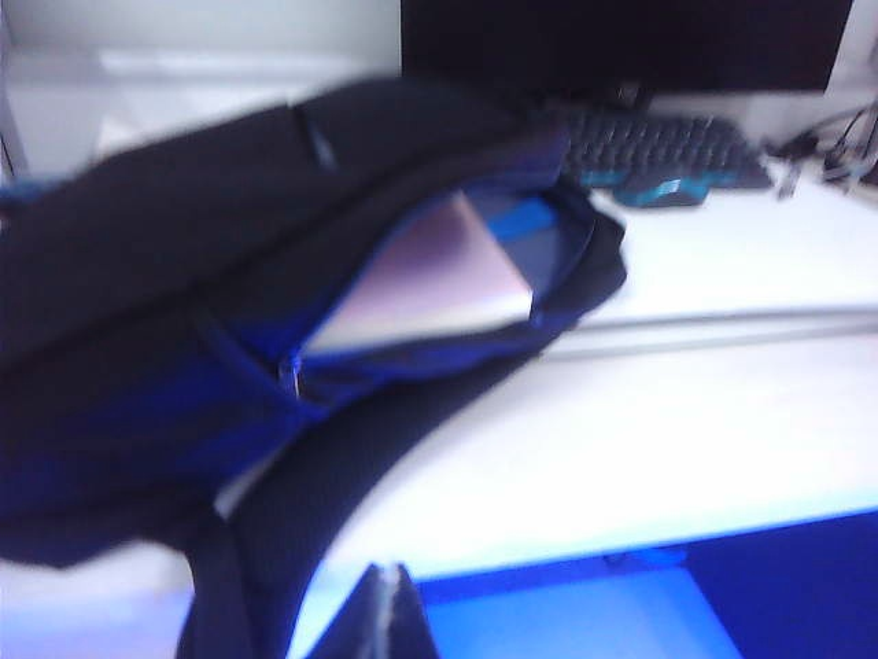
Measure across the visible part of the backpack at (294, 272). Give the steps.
Actual size ≈ 40.3 cm
Edge pixels: (31, 562), (460, 90)
Size in the image = √((460 - 31)² + (562 - 90)²) = 638 px
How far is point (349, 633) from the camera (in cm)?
7.9
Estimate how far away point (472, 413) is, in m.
0.435
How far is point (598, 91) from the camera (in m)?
0.752
